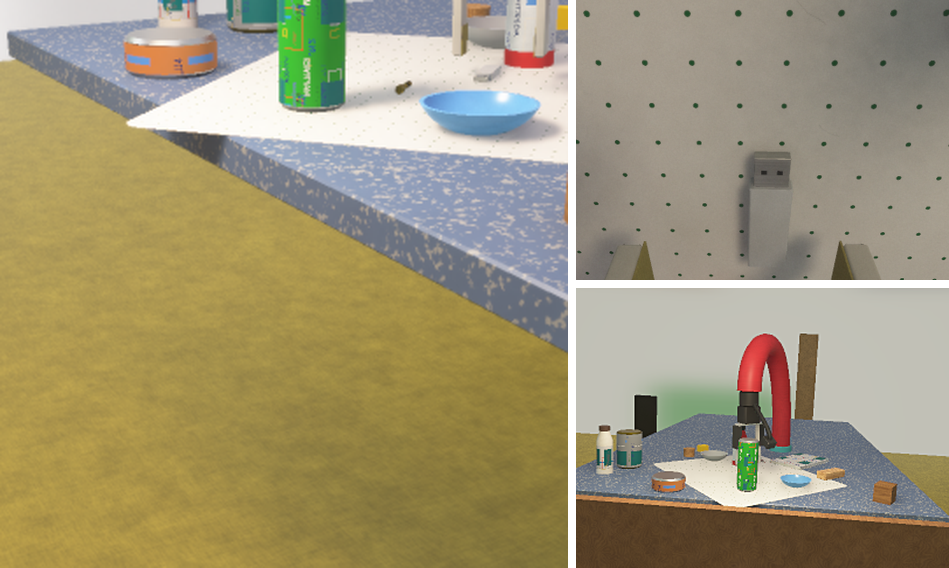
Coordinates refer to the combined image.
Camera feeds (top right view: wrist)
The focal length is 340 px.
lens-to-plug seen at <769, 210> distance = 12.0 centimeters.
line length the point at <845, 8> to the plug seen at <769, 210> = 6.9 centimeters.
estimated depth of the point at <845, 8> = 9.1 centimeters.
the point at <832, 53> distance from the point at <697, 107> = 4.4 centimeters.
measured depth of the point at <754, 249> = 13.1 centimeters.
